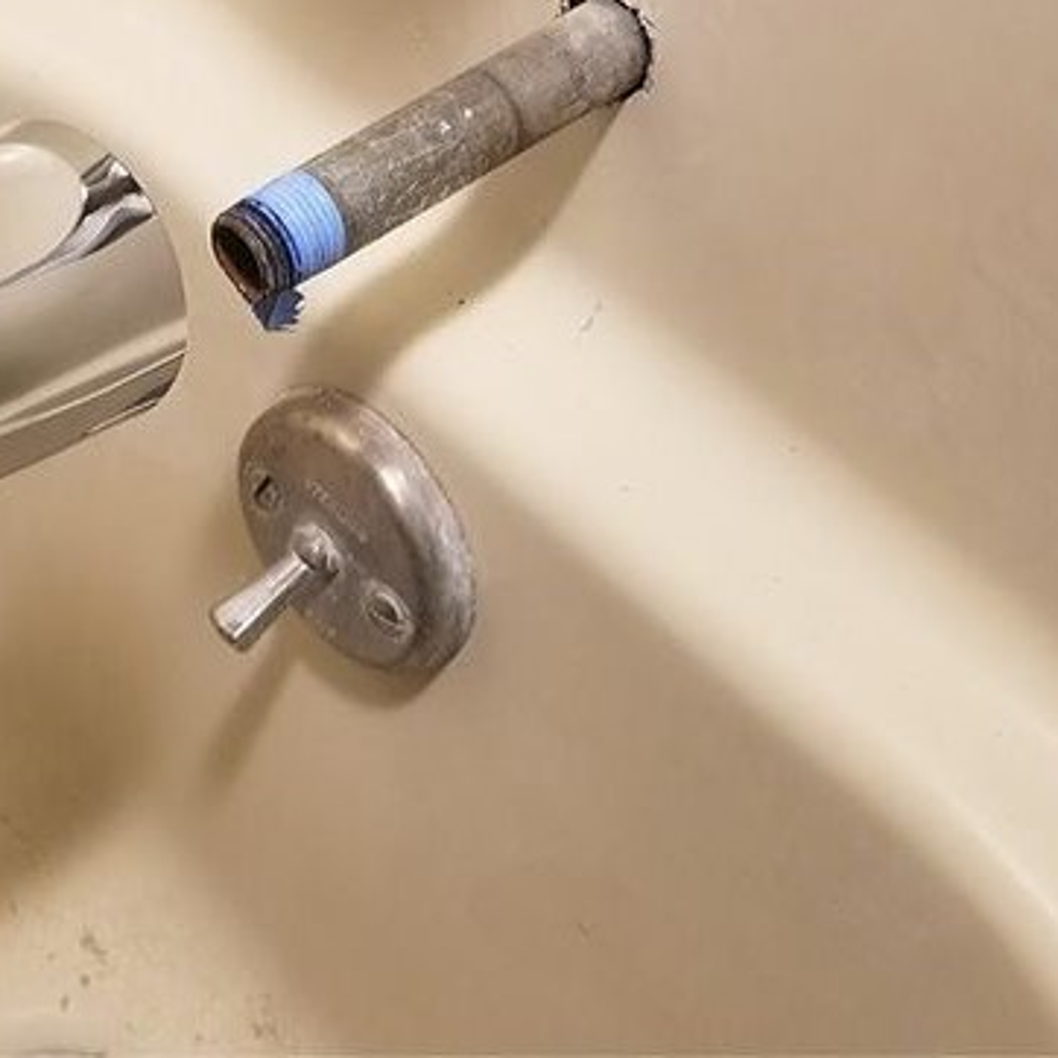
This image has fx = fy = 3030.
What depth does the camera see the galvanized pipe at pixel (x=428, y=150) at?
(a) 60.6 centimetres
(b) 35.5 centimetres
a
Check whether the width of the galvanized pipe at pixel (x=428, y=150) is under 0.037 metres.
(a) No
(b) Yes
b
